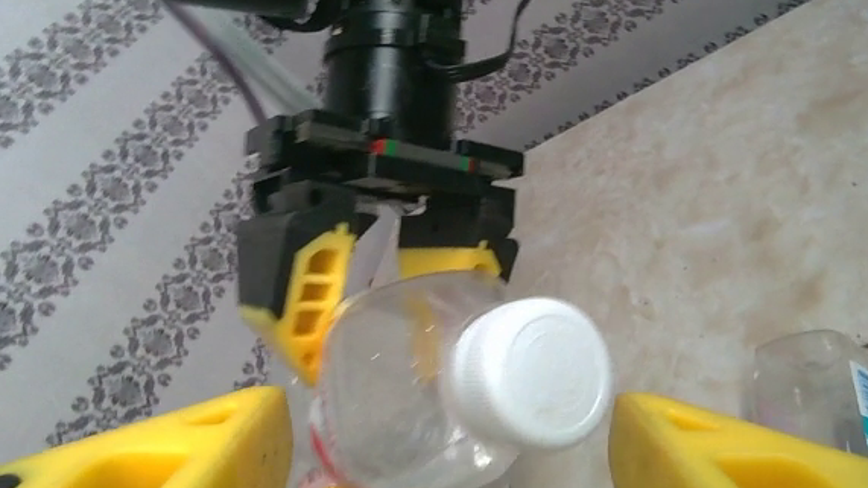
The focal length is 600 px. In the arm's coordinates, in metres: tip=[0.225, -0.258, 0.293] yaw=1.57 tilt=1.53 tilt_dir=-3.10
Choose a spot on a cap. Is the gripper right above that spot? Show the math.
Cap: pixel (529, 368)
Going straight down, the gripper lands: below the picture
Offset right in the picture ≈ 0.003 m
Offset up in the picture ≈ 0.025 m
Picture right, in the arm's axes = (cos(yaw), sin(yaw)) = (cos(1.57), sin(1.57)) = (0.001, 1.000)
Picture up, in the arm's axes = (-sin(yaw), cos(yaw)) = (-1.000, 0.001)
Move = offset right × picture right + offset up × picture up = 0.003 × (0.001, 1.000) + 0.025 × (-1.000, 0.001) = (-0.025, 0.003) m
New position = tip + move = (0.225, -0.258) + (-0.025, 0.003) = (0.200, -0.255) m
Length of the move = √((-0.025)² + 0.003²) = 0.025 m
Lined up (within 0.02 m)? 0.025 ≥ 0.02, so no
